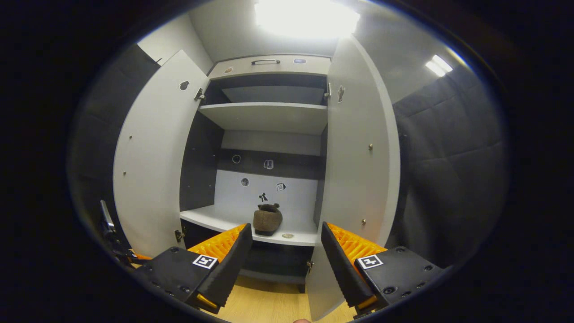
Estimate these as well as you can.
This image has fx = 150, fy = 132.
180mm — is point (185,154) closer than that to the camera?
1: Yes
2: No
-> 2
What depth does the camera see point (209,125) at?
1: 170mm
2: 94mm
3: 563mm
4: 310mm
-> 3
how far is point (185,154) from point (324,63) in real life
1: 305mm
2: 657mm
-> 2
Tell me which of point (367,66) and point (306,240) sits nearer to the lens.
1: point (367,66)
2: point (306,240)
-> 1
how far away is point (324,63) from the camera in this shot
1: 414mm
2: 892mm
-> 1
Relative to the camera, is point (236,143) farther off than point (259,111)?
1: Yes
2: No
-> 1
